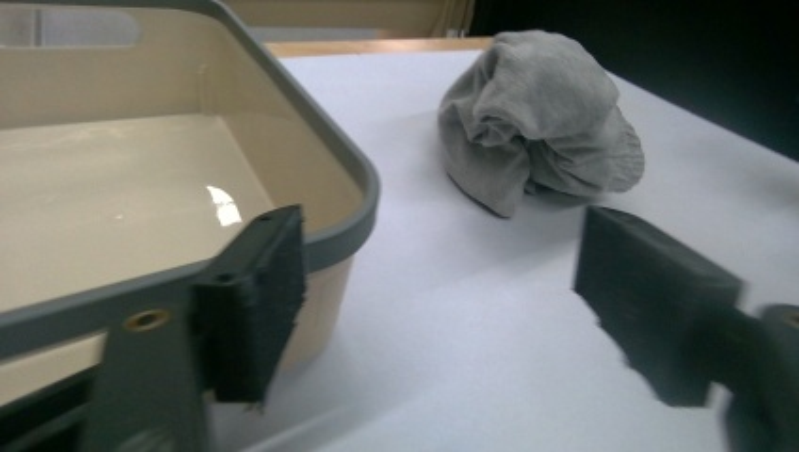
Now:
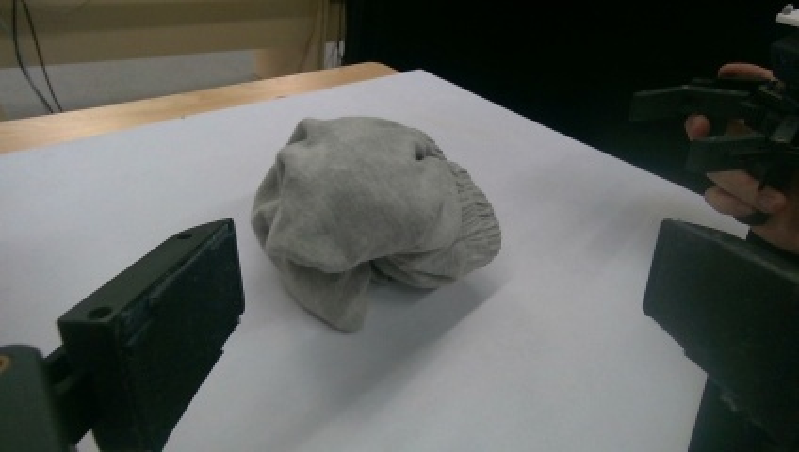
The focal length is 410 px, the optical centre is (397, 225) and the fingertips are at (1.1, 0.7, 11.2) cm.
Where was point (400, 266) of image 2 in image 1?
[558, 166]
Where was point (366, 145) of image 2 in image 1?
[564, 46]
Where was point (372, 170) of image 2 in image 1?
[569, 62]
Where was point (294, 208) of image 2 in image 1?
[508, 80]
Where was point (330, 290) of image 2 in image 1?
[496, 177]
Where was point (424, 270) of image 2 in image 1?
[577, 174]
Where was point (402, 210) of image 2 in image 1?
[589, 95]
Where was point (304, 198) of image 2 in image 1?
[516, 74]
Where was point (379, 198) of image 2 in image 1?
[574, 82]
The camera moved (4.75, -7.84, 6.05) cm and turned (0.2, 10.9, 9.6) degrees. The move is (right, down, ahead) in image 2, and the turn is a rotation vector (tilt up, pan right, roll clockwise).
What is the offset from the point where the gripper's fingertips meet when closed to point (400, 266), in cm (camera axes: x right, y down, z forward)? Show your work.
In image 1: (558, 166)
Lens distortion: small
With the camera's turn undone = (558, 166) rotated by (-0.2, -10.9, -9.6) degrees = (462, 152)
Parallax in y = 152 - 266 = -114 px
Pixels from centre = 152 - 225 = -73 px
Depth = (focal length * move down - pixels from centre * move ahead) / parallax = (410 * (-7.84) - (-73) * 6.05) / (-114) = (-3214.4 - (-441.65)) / (-114) = -2772.75 / (-114) = 24.3 cm
Right of the camera = (x - centre x) * depth / focal length = (400 - 397) * 24.3 / 410 = 0.2 cm
Down from the camera = (y - centre y) * depth / focal length = (266 - 225) * 24.3 / 410 = 2.4 cm
From the fingertips = (right, down, depth) - fingertips = (0.2, 2.4, 24.3) - (1.1, 0.7, 11.2) = (-0.9, 1.7, 13.1) cm
Between the fingers? no
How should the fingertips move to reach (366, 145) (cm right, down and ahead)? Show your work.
In image 1: (564, 46)
Lens distortion: small
With the camera's turn undone = (564, 46) rotated by (-0.2, -10.9, -9.6) degrees = (449, 39)
Parallax in y = 39 - 145 = -106 px
Pixels from centre = 39 - 225 = -186 px
Depth = (focal length * move down - pixels from centre * move ahead) / parallax = (410 * (-7.84) - (-186) * 6.05) / (-106) = (-3214.4 - (-1125.3)) / (-106) = -2089.1 / (-106) = 19.7 cm
Right of the camera = (x - centre x) * depth / focal length = (366 - 397) * 19.7 / 410 = -1.5 cm
Down from the camera = (y - centre y) * depth / focal length = (145 - 225) * 19.7 / 410 = -3.8 cm
From the fingertips = (right, down, depth) - fingertips = (-1.5, -3.8, 19.7) - (1.1, 0.7, 11.2) = (-2.6, -4.5, 8.5) cm
Between the fingers? no
